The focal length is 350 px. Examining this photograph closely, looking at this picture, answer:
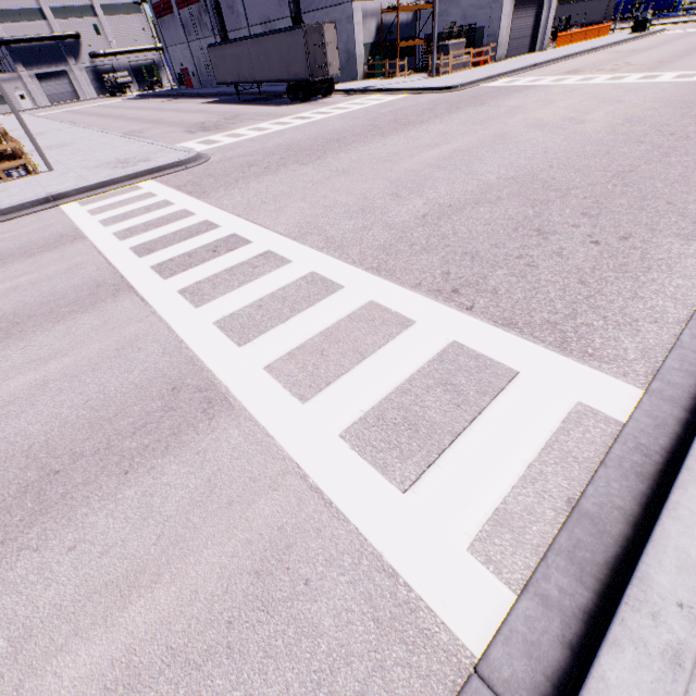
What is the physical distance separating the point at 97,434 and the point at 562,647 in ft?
14.2

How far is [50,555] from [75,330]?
3.63 meters

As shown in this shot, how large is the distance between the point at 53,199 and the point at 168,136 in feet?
36.5

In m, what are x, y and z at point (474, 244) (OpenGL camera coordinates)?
(2.18, 1.79, -6.00)

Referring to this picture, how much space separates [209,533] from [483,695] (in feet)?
6.90

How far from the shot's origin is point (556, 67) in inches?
938

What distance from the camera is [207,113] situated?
85.5 feet

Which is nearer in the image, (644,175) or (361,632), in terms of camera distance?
(361,632)

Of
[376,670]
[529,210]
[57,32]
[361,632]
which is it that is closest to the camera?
[376,670]

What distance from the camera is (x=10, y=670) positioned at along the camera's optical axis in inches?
89.7

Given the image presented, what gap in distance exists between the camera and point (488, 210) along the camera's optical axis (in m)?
7.01

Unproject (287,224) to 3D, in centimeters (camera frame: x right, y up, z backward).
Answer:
(-132, 270, -761)

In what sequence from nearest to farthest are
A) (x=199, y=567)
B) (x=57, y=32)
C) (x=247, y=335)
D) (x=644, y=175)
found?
(x=199, y=567), (x=247, y=335), (x=644, y=175), (x=57, y=32)

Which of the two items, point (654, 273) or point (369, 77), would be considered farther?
point (369, 77)

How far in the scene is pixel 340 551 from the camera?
259 centimetres

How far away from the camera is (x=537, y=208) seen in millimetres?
6832

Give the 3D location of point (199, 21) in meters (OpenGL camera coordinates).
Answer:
(-17.92, 39.44, -42.00)

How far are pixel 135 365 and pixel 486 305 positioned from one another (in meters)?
4.69

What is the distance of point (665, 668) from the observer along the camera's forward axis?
176cm

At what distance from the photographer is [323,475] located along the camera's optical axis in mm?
3068

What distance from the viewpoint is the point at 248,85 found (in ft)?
136

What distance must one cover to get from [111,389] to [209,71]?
57.8 meters

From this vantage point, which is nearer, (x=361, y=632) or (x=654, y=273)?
(x=361, y=632)
